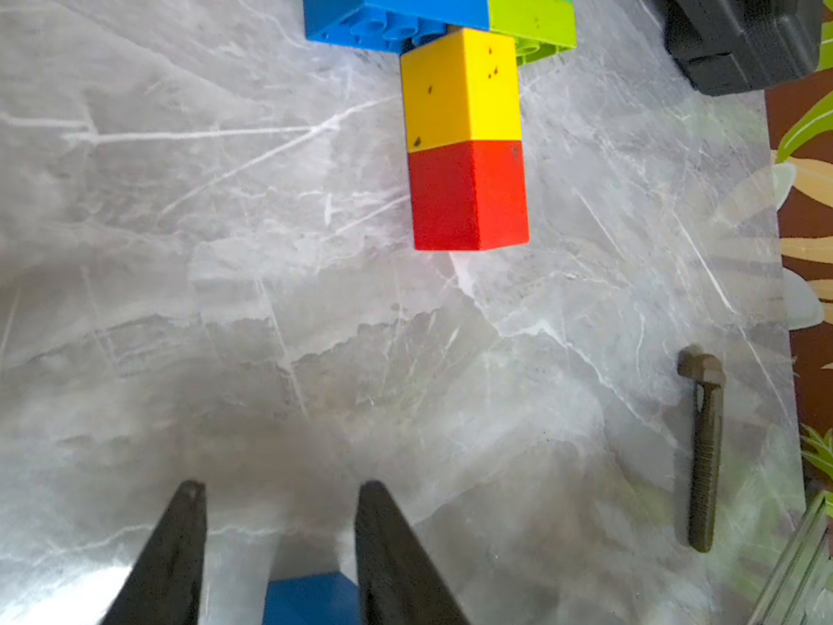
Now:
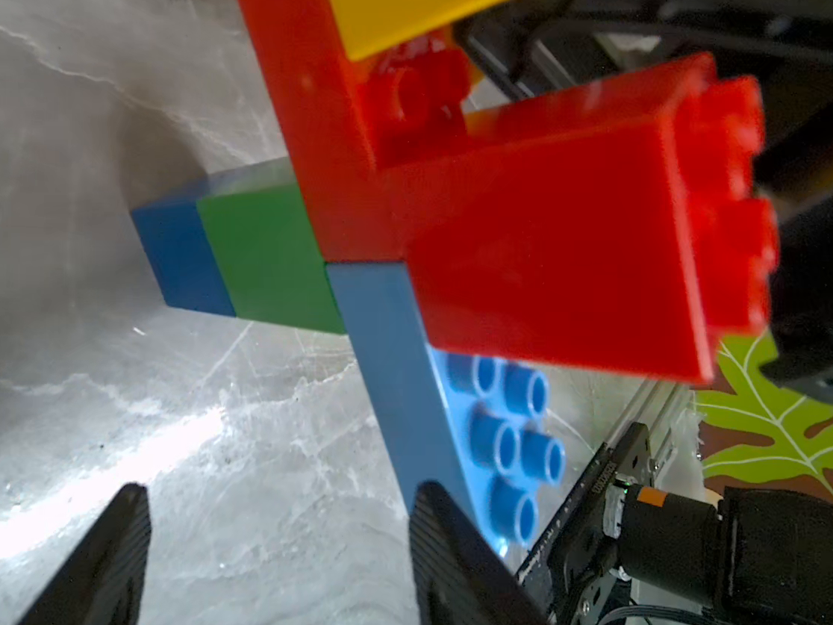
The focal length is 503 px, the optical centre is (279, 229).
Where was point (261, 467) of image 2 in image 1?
out of view
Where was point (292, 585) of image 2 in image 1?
out of view
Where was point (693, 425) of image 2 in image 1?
out of view
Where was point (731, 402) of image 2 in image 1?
out of view
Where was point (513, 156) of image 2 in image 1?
moved
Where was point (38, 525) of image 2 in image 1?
out of view
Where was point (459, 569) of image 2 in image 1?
on the gripper
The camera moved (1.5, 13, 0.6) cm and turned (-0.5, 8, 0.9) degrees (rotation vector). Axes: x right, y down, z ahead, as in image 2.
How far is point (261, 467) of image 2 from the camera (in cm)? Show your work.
In image 1: out of view, so can't triangulate
Depth by eye ≈ 18.4 cm
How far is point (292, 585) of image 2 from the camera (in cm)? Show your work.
In image 1: out of view, so can't triangulate
Depth by eye ≈ 19.2 cm
